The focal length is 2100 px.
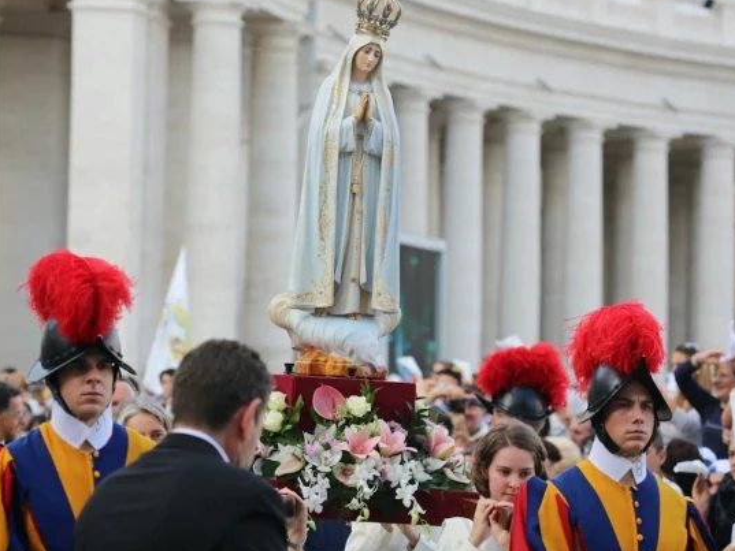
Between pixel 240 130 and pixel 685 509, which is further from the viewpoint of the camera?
pixel 240 130

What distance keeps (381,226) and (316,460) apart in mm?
2710

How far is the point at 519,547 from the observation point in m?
11.5

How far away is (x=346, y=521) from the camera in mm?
15286

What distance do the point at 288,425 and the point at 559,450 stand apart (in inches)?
155

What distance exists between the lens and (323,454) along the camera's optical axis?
14.9 m

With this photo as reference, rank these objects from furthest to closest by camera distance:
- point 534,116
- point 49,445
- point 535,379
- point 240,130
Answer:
point 534,116 → point 240,130 → point 535,379 → point 49,445

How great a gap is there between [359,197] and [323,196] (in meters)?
0.29

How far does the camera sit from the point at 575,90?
252ft

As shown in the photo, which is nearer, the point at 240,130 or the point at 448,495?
the point at 448,495

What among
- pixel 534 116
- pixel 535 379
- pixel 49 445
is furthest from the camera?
pixel 534 116

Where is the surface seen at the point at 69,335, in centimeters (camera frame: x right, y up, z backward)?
(-167, -34, -1179)

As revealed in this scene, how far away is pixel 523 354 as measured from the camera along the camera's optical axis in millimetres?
18269

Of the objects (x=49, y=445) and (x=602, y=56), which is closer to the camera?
(x=49, y=445)

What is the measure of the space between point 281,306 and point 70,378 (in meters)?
5.32

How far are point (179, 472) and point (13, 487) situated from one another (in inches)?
116

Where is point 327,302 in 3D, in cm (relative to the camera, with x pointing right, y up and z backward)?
(-32, -22, -1681)

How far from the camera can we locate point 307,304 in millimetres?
16828

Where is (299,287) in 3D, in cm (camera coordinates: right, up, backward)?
(-55, -10, -1692)

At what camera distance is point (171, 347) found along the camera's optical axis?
41.2 meters

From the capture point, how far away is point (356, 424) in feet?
50.0

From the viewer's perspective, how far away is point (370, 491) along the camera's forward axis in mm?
14777

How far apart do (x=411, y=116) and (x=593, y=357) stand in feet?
183
